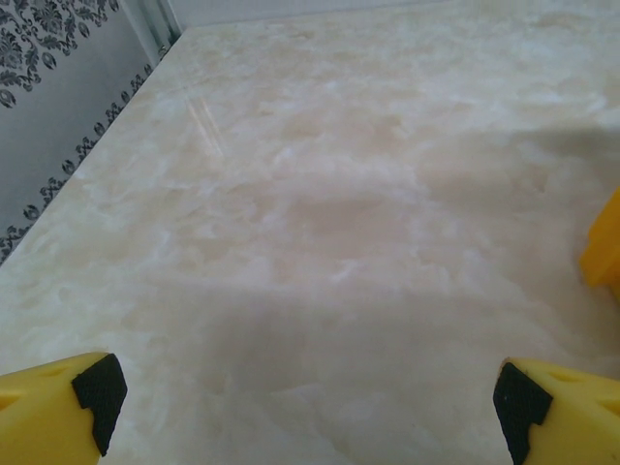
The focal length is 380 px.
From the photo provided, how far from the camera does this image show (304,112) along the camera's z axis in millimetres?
293

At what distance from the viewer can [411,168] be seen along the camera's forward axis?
0.23 meters

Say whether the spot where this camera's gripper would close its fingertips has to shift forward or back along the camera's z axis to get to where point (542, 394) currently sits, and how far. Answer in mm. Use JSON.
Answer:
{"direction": "back", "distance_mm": 18}

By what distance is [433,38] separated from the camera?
1.059 ft

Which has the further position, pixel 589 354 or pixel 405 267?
pixel 405 267

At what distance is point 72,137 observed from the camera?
14.91 inches

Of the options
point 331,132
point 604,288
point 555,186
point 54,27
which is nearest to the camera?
point 604,288

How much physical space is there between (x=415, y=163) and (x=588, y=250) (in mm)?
104

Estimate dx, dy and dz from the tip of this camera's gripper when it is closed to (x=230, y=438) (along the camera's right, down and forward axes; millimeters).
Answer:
(-32, 52, 67)

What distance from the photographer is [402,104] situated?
276 millimetres

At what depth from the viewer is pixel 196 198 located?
257 mm

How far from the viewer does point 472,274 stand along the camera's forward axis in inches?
7.26

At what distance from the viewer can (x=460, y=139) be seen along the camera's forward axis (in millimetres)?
242

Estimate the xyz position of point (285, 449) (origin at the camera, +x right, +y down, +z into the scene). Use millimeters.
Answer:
(-7, 87, 154)

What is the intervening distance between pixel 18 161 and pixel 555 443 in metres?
0.41

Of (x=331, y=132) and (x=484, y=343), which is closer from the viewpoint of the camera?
(x=484, y=343)

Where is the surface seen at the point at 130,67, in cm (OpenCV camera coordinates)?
(-20.4, -19.8, 44.4)

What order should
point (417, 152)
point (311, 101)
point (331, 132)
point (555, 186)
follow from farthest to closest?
point (311, 101), point (331, 132), point (417, 152), point (555, 186)

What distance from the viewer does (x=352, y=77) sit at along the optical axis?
310mm

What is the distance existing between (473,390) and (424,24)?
31.6 centimetres

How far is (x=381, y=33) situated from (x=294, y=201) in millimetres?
210

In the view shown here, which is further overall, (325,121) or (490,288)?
(325,121)

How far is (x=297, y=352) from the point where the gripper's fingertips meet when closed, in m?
0.09

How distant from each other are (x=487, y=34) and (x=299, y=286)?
27.0 cm

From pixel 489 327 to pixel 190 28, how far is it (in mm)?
482

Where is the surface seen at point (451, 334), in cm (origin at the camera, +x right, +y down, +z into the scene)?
(6.6, 4.4, 16.9)

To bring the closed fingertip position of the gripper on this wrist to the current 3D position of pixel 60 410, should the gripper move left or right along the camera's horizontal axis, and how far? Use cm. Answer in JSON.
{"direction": "left", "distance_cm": 4.8}
